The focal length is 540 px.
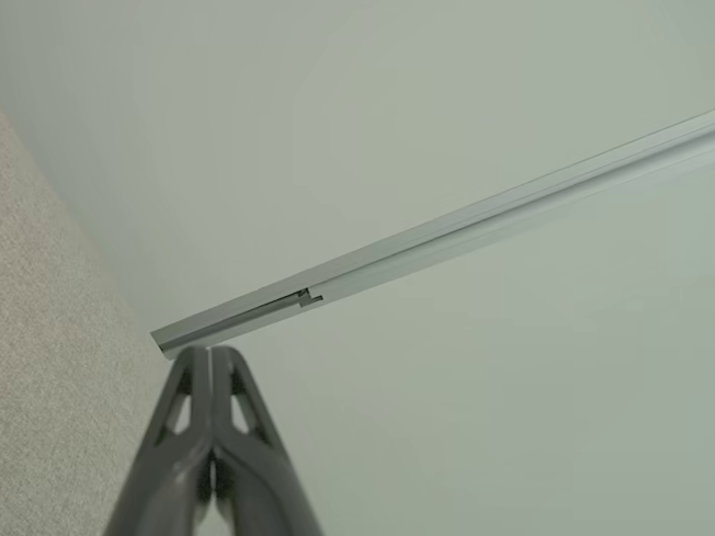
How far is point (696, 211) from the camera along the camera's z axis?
0.863 metres

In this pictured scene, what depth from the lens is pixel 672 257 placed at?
0.890 meters

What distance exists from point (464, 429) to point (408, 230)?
398 mm

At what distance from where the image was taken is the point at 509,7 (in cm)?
67.9

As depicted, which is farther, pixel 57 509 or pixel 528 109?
pixel 528 109

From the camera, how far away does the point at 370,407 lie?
0.917 metres

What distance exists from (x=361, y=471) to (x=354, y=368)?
23.2cm

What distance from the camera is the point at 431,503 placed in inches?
41.09

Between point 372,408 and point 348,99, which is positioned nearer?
point 348,99

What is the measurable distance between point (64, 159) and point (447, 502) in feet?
2.950

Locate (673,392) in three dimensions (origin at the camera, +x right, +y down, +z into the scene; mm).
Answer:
(515, 212, 1011)

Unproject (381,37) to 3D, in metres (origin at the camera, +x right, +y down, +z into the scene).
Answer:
(0.022, -0.262, 0.662)

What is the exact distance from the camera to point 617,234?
856 mm

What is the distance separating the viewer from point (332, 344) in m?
0.849

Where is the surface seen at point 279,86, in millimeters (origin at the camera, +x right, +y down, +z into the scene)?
(-95, -217, 657)

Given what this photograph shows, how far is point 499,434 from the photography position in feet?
3.247

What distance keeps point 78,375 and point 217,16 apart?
471 mm

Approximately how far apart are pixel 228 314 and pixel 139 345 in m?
0.375

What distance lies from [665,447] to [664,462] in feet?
0.127

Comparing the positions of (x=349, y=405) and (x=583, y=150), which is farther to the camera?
(x=349, y=405)

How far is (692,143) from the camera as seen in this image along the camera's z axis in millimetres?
810

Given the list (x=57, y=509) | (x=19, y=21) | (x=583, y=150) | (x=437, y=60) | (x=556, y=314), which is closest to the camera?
(x=57, y=509)

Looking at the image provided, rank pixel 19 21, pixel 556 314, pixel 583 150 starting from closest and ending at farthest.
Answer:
pixel 19 21
pixel 583 150
pixel 556 314
